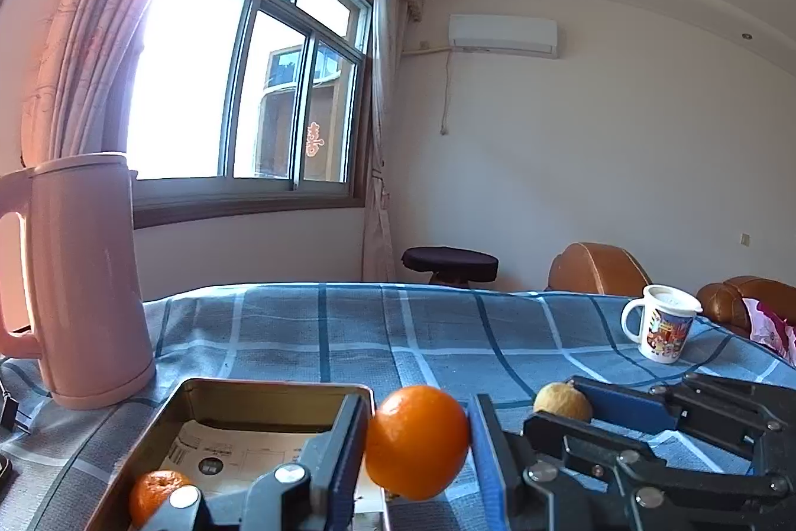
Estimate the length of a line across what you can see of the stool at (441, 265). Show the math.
Real size ≈ 57.9 cm
Edge pixels: (402, 260), (497, 272)
Size in the image = √((497 - 402)² + (272 - 260)²) = 96 px
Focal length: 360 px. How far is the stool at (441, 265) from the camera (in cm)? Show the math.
Distance = focal length × real size / size in the image = 360 × 57.9 / 96 = 217.1 cm
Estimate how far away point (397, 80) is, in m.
2.345
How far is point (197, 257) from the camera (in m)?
1.141
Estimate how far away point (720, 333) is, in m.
0.440
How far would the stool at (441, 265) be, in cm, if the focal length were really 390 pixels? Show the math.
Distance = focal length × real size / size in the image = 390 × 57.9 / 96 = 235.2 cm
